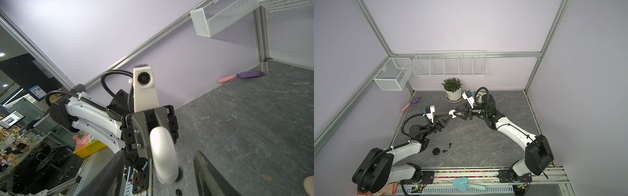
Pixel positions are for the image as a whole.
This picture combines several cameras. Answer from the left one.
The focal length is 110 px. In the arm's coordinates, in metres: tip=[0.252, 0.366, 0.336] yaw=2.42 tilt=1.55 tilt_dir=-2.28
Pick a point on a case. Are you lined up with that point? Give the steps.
Case: at (164, 152)
Spot straight below the gripper: (162, 162)
Error right in the picture ≈ 0.004 m
Error up in the picture ≈ 0.006 m
Picture right, in the arm's axes = (cos(yaw), sin(yaw)) = (cos(2.42), sin(2.42)) = (-0.751, 0.661)
Picture up, in the arm's axes = (-sin(yaw), cos(yaw)) = (-0.661, -0.751)
Move = error right * picture right + error up * picture up = 0.004 * (-0.751, 0.661) + 0.006 * (-0.661, -0.751) = (-0.007, -0.002) m
New position = tip + move = (0.252, 0.366) + (-0.007, -0.002) = (0.245, 0.364) m
Length of the move = sqrt((-0.007)^2 + (-0.002)^2) = 0.007 m
Lined up (within 0.02 m)? 0.007 < 0.02, so yes
